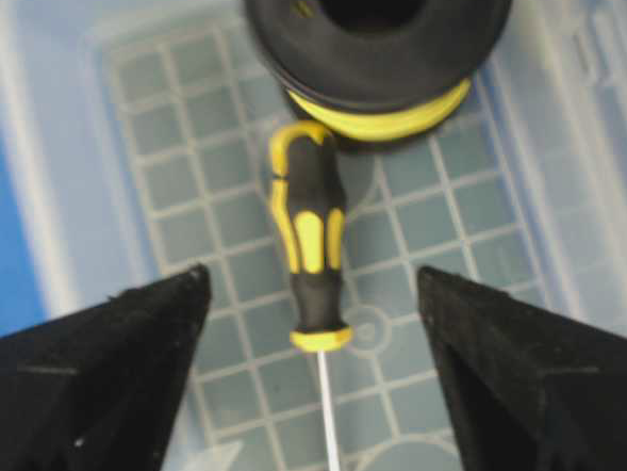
Along the camera's viewing axis, point 179,193 is 0.300 m out.
distance from point 528,281 to point 246,282 is roughly 0.117 m
From the lens, point 242,325 is about 0.296 m away.
The 3D distance between point 242,325 and point 264,329 comes to 0.010 m.
The actual distance between point 570,306 and point 179,193 is close to 0.169 m.
